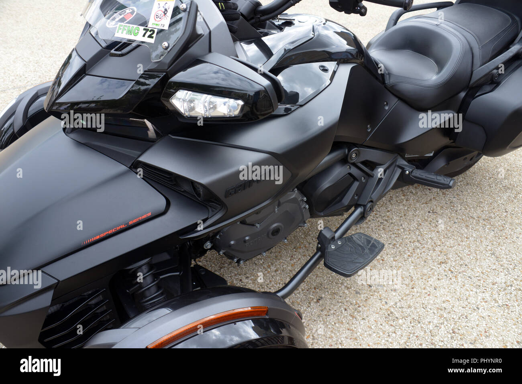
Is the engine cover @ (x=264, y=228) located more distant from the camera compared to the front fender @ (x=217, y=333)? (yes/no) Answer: Yes
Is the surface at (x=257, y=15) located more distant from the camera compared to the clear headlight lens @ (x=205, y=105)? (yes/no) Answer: Yes
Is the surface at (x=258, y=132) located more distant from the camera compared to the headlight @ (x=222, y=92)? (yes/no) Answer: Yes
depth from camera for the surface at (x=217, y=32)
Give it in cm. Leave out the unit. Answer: 129.8
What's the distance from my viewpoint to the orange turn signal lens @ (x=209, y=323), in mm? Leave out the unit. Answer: 1245
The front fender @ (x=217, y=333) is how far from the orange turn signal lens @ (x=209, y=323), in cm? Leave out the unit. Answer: 2.7
